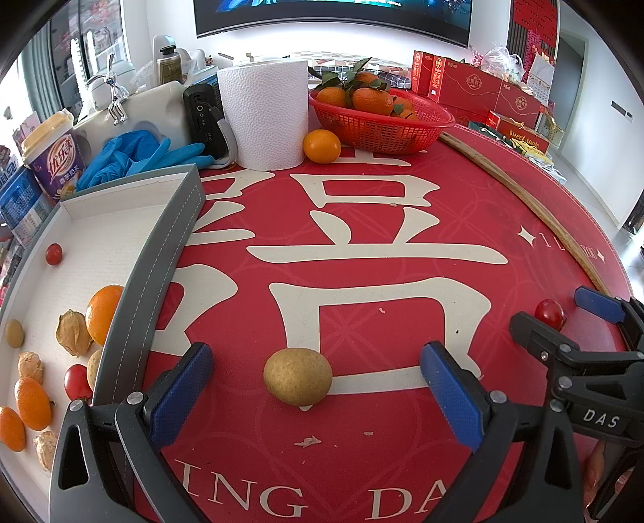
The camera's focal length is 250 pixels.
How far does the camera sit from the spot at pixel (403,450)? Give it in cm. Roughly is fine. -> approximately 8 centimetres
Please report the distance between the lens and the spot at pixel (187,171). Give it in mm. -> approximately 160 millimetres
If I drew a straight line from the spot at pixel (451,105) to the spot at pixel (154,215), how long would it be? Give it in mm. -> approximately 1464 millimetres
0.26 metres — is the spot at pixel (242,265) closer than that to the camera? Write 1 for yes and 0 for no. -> 1
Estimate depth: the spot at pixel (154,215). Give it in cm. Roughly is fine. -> approximately 17 centimetres
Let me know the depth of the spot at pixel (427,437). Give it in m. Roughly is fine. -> approximately 0.09 metres
